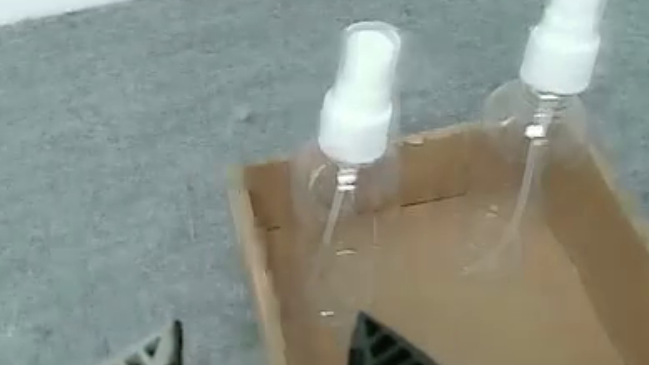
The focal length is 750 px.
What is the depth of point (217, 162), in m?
0.408
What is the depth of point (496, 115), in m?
0.300
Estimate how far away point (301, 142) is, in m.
0.416
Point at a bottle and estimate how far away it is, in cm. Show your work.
Pixel: (346, 174)
Edge pixels: (292, 175), (397, 177)
Apparent size = sqrt((397 - 292)^2 + (177 - 175)^2) = 105 px
True size ≈ 3.9 cm
Depth = focal length * true size / apparent size = 750 * 3.9 / 105 = 27.9 cm
